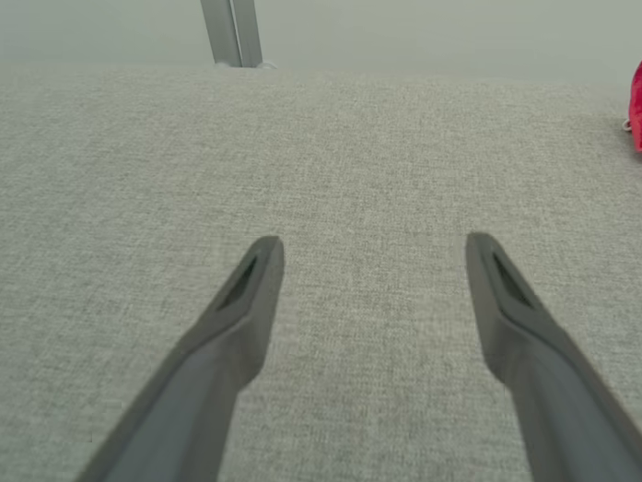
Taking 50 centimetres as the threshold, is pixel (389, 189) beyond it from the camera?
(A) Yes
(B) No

(B) No

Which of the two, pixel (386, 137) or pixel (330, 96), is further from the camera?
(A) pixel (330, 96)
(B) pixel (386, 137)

(A) pixel (330, 96)

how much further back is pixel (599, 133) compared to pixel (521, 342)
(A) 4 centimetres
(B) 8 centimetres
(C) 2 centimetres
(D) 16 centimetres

(D) 16 centimetres

